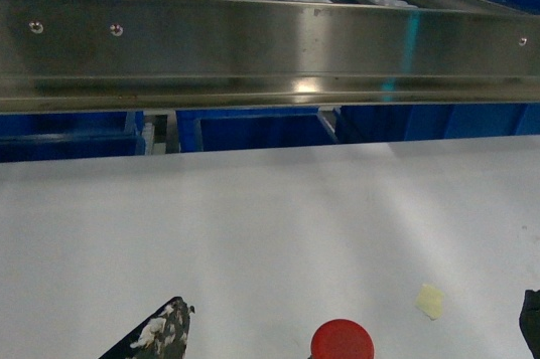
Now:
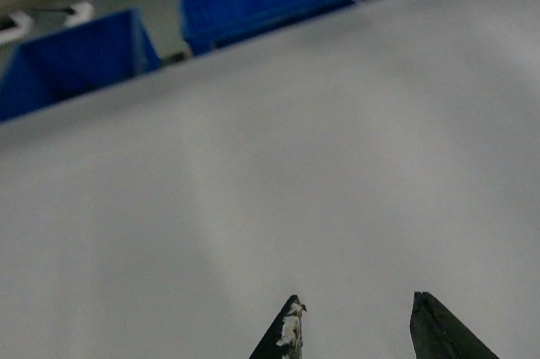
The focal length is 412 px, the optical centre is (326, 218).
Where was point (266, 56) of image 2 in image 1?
[246, 164]
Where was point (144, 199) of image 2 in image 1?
[150, 236]
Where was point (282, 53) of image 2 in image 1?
[257, 165]
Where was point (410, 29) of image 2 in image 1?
[339, 171]
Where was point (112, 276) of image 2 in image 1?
[121, 279]
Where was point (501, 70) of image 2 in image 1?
[383, 210]
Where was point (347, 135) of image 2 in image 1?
[285, 226]
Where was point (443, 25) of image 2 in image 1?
[359, 173]
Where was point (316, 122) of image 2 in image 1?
[269, 214]
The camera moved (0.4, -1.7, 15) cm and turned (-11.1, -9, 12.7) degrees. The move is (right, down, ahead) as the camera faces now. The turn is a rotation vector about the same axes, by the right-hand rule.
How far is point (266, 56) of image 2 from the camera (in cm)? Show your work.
Match in image 1: (246, 164)
Lens distortion: small
Without the rotation = (246, 164) rotated by (11.1, 9, -12.7) degrees = (290, 95)
Disparity in y = 95 - 56 = 39 px
Pixels from centre = 95 - 218 = -123 px
Depth = (focal length · move down - pixels from centre · move ahead) / disparity = (412 · (-1.7) - (-123) · 15) / 39 = (-700.4 - (-1845)) / 39 = 1144.6 / 39 = 29.3 cm
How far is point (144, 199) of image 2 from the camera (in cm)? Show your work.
Match in image 1: (150, 236)
Lens distortion: small
Without the rotation = (150, 236) rotated by (11.1, 9, -12.7) degrees = (221, 187)
Disparity in x = 221 - 144 = 77 px
Pixels from centre = 221 - 326 = -105 px
Depth = (focal length · move right - pixels from centre · move ahead) / disparity = (412 · 0.4 - (-105) · 15) / 77 = (164.8 - (-1575)) / 77 = 1739.8 / 77 = 22.6 cm
